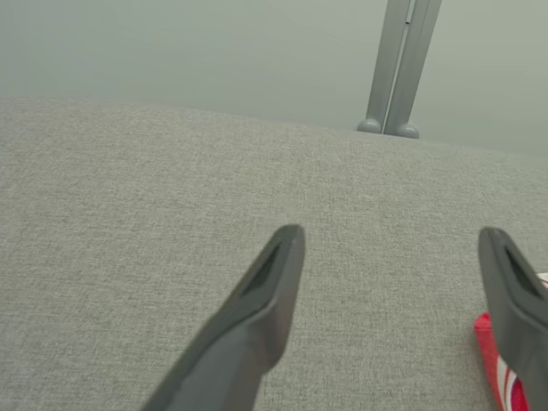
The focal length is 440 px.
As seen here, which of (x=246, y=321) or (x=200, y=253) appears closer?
(x=246, y=321)

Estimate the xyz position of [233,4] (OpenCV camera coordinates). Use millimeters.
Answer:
(-54, -283, 640)

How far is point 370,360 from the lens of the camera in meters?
0.206

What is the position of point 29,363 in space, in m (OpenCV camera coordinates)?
(-0.103, 0.068, 0.210)

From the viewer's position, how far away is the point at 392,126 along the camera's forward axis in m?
0.721

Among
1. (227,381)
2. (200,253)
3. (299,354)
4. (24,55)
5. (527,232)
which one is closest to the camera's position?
(227,381)

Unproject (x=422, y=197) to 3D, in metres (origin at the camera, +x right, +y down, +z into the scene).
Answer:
(0.111, -0.006, 0.314)

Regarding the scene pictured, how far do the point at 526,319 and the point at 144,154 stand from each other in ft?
1.025

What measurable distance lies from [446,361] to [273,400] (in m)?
0.087

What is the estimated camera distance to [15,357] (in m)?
0.213

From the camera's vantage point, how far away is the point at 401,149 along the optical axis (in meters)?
0.388

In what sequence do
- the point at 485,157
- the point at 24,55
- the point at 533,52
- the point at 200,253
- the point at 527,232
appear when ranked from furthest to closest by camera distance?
the point at 24,55 → the point at 533,52 → the point at 485,157 → the point at 527,232 → the point at 200,253

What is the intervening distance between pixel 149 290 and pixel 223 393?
18.1 centimetres

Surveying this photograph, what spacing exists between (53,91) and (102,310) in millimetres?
620

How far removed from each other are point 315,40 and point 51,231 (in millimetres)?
495

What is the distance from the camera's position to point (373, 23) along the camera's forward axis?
2.055ft

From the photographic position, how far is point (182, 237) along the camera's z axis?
10.70 inches

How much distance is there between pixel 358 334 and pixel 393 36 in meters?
0.543

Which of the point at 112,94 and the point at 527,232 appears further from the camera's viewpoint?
the point at 112,94

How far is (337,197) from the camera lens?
31.0 centimetres

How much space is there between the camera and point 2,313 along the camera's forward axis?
0.756 ft

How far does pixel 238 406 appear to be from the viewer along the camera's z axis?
7.2 centimetres
